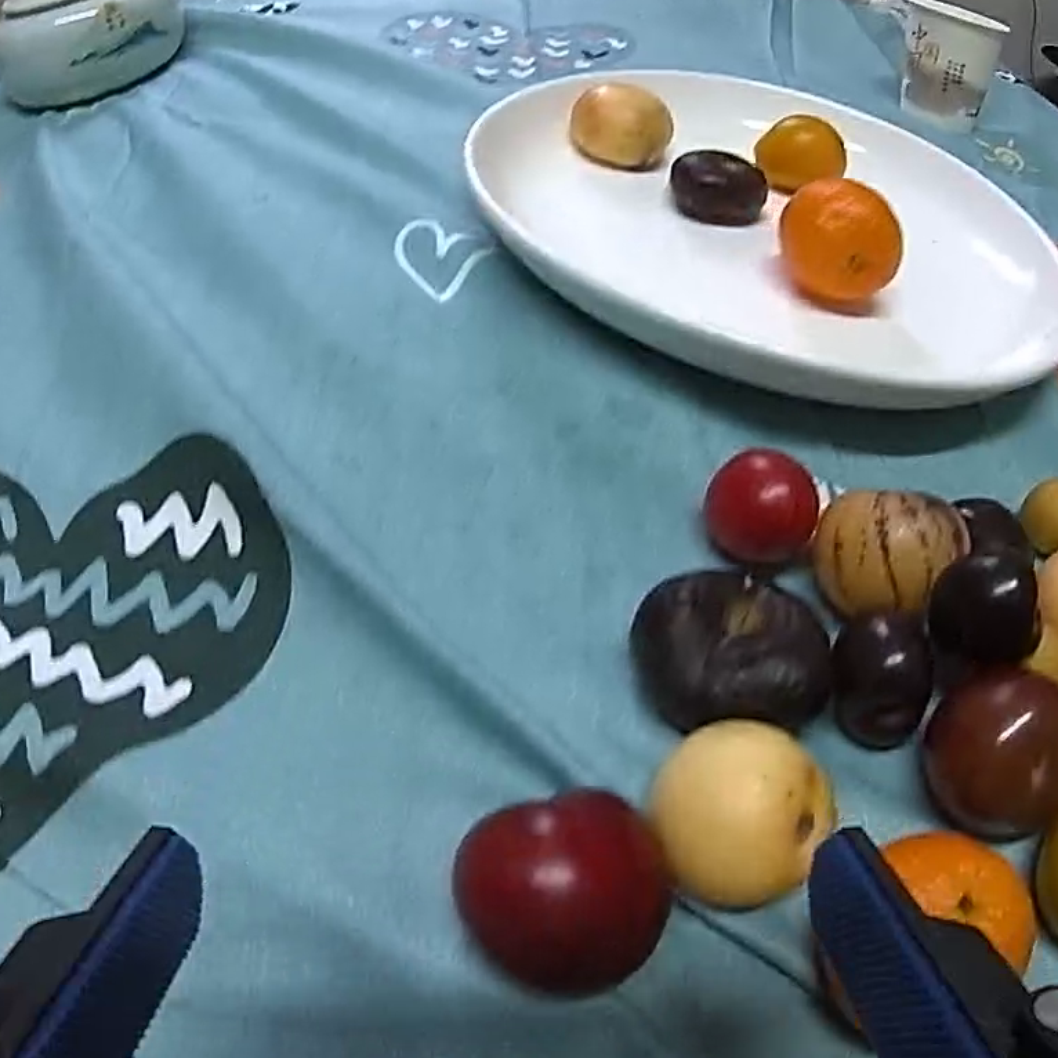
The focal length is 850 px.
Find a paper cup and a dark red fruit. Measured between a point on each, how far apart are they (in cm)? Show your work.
Paper cup: at (952, 54), depth ≈ 39.5 cm
Dark red fruit: at (562, 894), depth ≈ 13.8 cm
Offset across the image ≈ 47.6 cm
Depth offset = 39.5 − 13.8 = 25.7 cm
Distance = √(offset across the image² + depth offset²) = √(47.6² + 25.7²) = 54.1 cm
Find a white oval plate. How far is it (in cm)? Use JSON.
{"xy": [957, 333], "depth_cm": 28.7}
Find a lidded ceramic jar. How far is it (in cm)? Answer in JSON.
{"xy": [89, 26], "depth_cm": 39.5}
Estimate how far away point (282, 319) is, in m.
0.28
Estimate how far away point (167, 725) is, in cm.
18.9
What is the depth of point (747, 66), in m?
0.47
